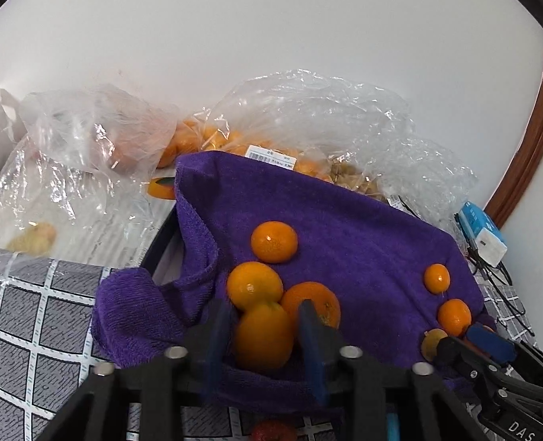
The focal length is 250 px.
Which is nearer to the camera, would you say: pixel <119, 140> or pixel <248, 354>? Pixel <248, 354>
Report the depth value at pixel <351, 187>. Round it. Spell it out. Twenty-nine centimetres
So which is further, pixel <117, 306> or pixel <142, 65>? Pixel <142, 65>
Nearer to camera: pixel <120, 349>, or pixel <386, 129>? Pixel <120, 349>
